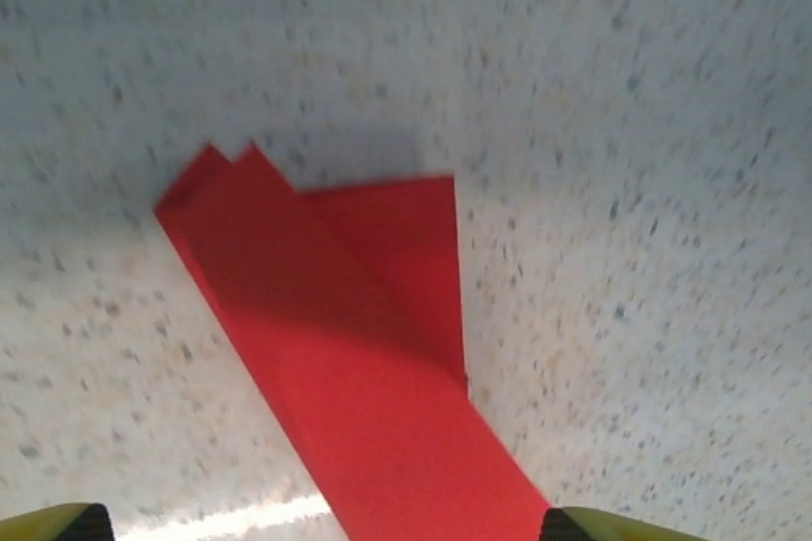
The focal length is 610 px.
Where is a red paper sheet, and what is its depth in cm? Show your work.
Pixel: (439, 515)
Endpoints: (296, 450), (454, 359)
Apparent span = sqrt((454 - 296)^2 + (450 - 359)^2) = 182 px
Physical span ≈ 5.0 cm
Depth = focal length * physical span / apparent span = 610 * 5.0 / 182 = 16.8 cm
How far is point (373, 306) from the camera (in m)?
0.156
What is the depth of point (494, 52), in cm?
16.3
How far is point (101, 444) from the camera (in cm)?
15.4
